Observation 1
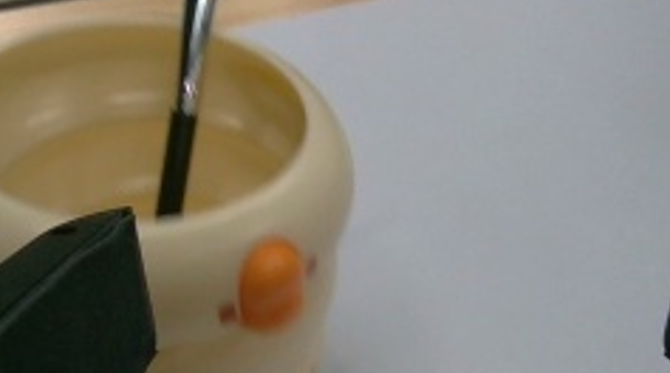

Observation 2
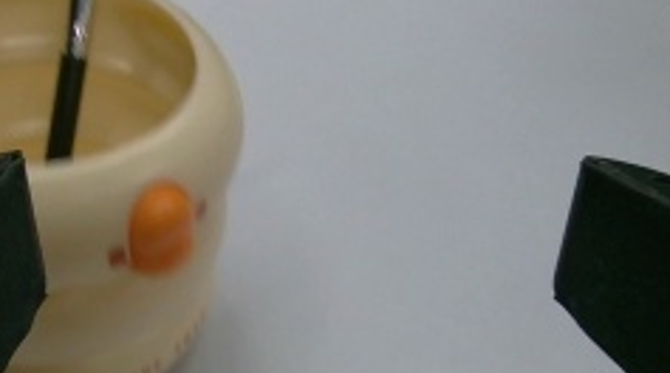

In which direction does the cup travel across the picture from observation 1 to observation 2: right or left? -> left
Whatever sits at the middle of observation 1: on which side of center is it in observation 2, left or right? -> left
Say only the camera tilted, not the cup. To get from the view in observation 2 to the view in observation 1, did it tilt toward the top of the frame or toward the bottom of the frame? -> toward the top of the frame
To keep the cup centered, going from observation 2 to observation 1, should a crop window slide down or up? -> down
